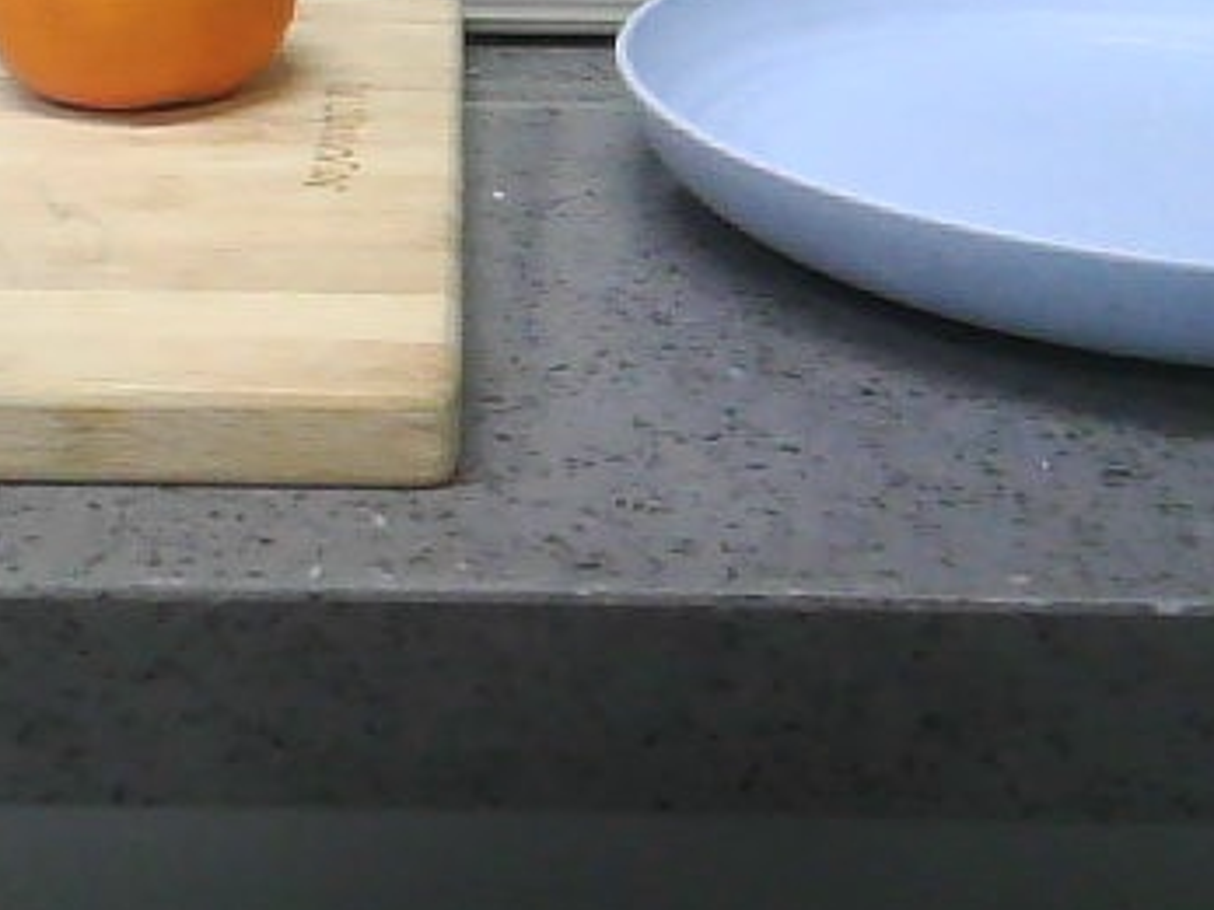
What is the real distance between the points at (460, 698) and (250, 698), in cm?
3.0
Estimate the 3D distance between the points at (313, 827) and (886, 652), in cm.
10.0
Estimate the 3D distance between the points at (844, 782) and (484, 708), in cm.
5.5
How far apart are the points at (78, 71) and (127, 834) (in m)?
0.161
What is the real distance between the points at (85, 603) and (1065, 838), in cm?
16.4
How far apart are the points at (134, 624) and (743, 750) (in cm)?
9.0
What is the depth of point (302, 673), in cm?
24.8
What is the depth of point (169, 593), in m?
0.245
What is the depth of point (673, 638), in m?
0.245
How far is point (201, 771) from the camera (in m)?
0.255
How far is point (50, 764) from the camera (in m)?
0.255
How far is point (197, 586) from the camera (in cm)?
24.5
